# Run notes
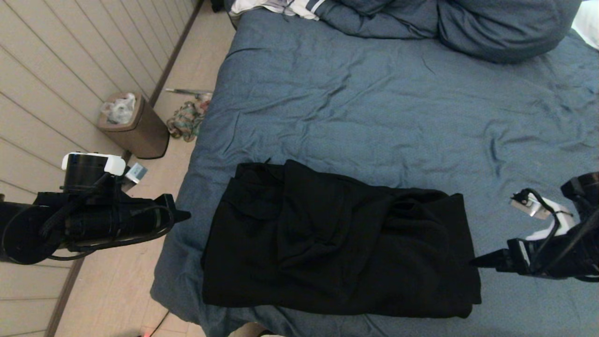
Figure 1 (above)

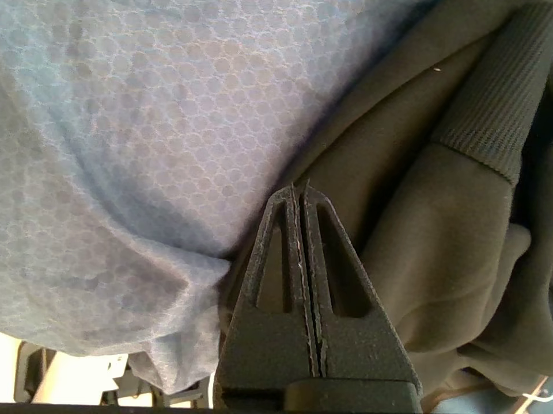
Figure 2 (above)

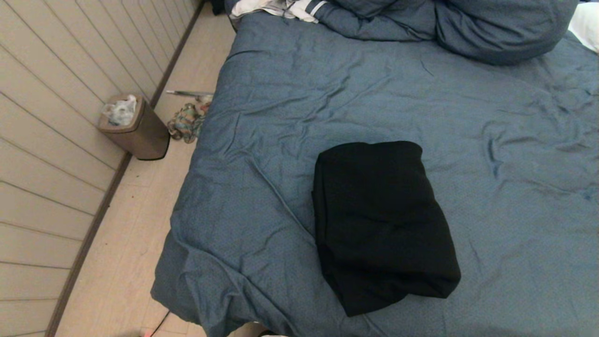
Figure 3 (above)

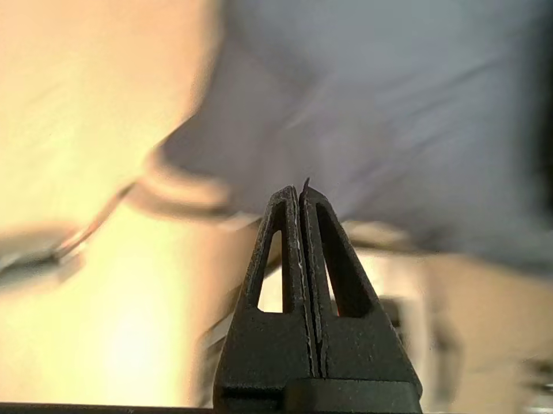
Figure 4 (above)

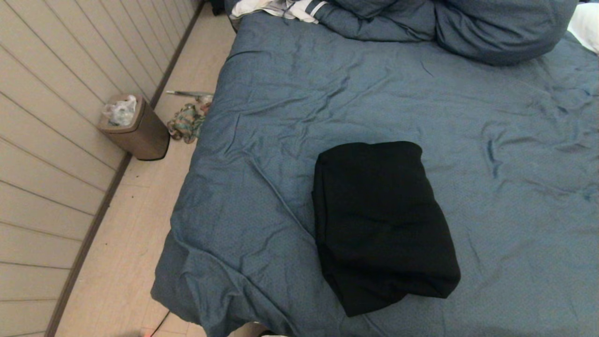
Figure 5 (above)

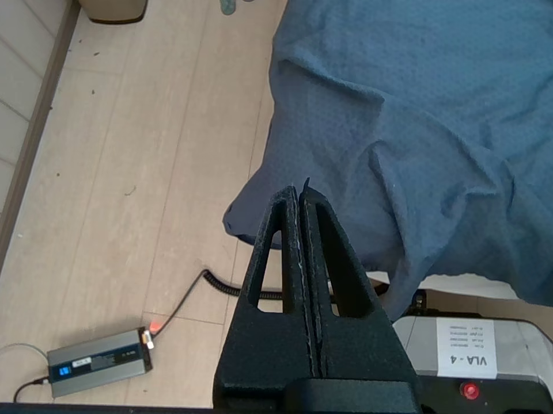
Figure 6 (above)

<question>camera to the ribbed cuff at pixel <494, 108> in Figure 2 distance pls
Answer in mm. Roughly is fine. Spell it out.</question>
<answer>one hundred fifty-six millimetres</answer>
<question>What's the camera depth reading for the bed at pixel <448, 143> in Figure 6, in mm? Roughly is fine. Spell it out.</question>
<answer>three hundred seventy-two millimetres</answer>
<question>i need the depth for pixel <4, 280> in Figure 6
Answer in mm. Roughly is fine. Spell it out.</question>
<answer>nine hundred thirteen millimetres</answer>
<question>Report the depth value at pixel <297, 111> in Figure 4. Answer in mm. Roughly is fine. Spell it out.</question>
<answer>three hundred ninety-one millimetres</answer>
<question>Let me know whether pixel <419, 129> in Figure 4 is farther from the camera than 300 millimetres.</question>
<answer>yes</answer>
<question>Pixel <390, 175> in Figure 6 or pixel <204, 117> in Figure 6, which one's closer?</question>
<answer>pixel <390, 175> in Figure 6</answer>
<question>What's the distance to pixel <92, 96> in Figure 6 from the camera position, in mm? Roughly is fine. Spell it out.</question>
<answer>one thousand nineteen millimetres</answer>
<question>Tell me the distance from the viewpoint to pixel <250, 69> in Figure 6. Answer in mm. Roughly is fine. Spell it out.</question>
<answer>one thousand thirty-three millimetres</answer>
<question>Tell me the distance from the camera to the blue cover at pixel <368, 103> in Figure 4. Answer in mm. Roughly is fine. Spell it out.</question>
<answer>four hundred four millimetres</answer>
